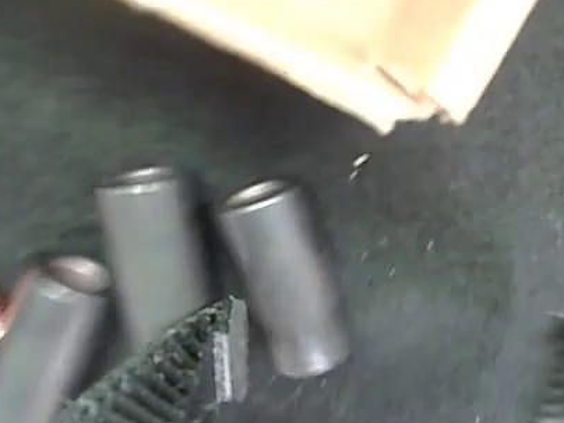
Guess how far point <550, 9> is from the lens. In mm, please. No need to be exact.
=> 113 millimeters
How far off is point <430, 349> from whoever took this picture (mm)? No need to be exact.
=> 135 millimeters
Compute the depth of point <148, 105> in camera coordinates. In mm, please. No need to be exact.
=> 121 millimeters
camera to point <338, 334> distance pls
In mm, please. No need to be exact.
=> 132 millimeters
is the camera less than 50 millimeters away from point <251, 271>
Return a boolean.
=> false
